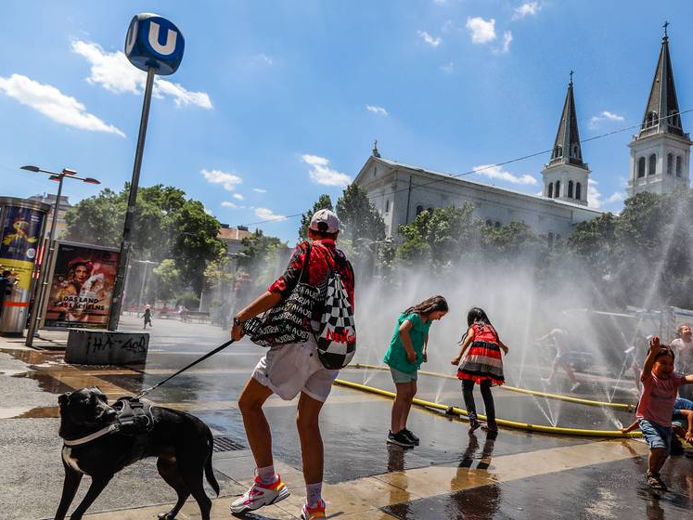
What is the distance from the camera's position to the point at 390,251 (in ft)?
173

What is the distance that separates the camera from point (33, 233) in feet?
42.4

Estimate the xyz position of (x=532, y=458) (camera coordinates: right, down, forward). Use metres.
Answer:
(1.98, 2.10, 5.19)

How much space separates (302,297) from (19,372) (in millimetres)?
6605

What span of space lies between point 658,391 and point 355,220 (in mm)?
50537

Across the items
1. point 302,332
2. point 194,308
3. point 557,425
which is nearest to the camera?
point 302,332

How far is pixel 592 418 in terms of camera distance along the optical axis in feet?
26.1

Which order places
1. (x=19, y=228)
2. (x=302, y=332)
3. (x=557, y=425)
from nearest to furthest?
(x=302, y=332) → (x=557, y=425) → (x=19, y=228)

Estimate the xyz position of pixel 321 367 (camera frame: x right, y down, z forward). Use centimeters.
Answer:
(-15, 65, 296)

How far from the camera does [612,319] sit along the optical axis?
2273cm

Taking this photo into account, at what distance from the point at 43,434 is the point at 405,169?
217ft

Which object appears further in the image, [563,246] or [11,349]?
[563,246]

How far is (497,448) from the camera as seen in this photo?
18.0ft

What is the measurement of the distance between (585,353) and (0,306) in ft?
62.2

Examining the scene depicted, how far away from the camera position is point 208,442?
9.15 ft

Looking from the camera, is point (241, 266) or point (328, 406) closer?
point (328, 406)

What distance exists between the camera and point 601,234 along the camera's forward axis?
1721 inches

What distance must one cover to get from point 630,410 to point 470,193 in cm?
6646

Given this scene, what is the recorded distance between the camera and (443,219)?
49.8 meters

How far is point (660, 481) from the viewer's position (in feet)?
14.7

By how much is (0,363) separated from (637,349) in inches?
839

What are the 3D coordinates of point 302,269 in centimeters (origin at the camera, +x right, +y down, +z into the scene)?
(-27, 6, 299)

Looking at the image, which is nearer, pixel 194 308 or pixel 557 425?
pixel 557 425
